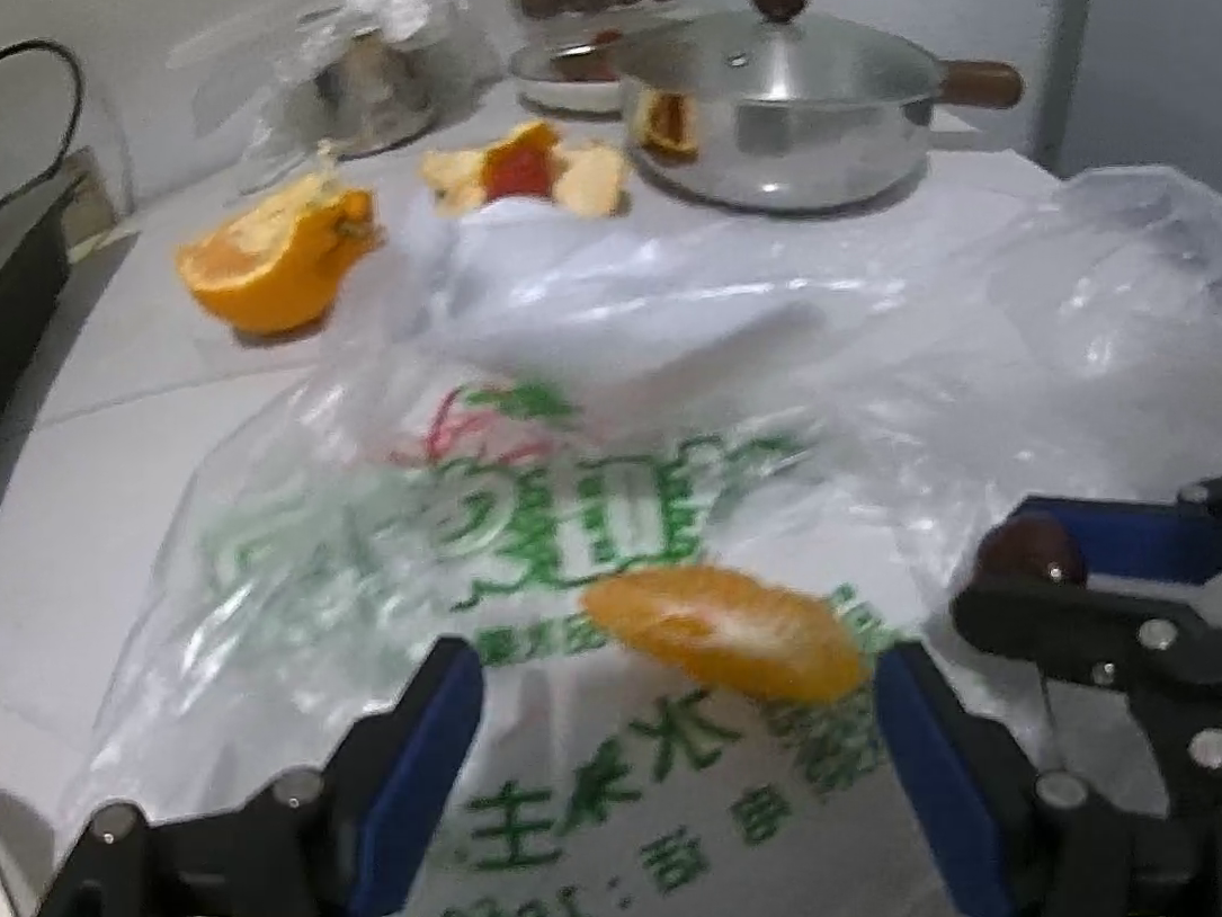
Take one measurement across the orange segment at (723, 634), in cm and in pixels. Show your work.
Actual size: about 2.6 cm
Opposite edges: (707, 684), (744, 574)
Size in pixels = sqrt((744 - 707)^2 + (684 - 574)^2) = 116 px
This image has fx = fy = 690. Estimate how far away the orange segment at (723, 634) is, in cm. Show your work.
Distance from the camera = focal length * actual size / size in pixels = 690 * 2.6 / 116 = 15.5 cm
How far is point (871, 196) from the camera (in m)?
0.320
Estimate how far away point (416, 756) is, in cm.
8.3
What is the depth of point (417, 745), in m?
0.085
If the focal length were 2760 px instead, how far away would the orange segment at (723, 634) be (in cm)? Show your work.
Distance from the camera = focal length * actual size / size in pixels = 2760 * 2.6 / 116 = 61.9 cm
